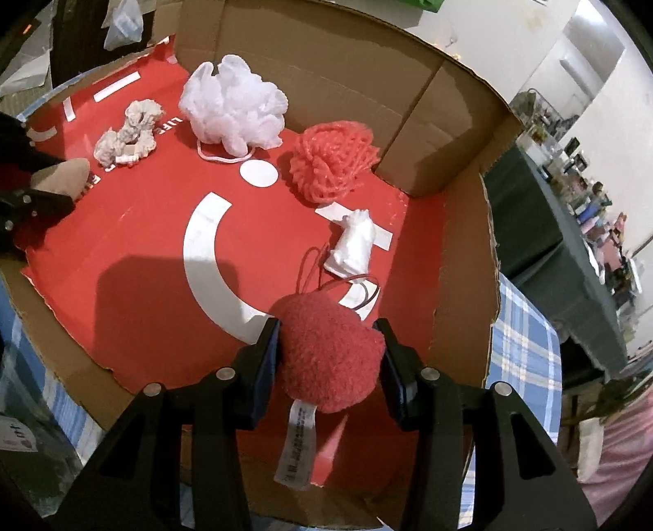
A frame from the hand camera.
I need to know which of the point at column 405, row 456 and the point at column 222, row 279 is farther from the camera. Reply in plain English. The farther one is the point at column 222, row 279.
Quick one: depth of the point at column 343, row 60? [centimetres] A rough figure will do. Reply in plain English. I'd estimate 16 cm.
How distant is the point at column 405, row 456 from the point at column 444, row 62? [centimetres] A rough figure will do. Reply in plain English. The distance is about 25 cm.
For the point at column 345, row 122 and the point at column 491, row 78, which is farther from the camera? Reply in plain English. It would be the point at column 491, row 78.
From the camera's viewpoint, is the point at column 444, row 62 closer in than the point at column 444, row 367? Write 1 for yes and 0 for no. 0
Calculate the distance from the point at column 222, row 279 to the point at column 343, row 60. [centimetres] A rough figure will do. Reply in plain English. Roughly 19 cm in a straight line.
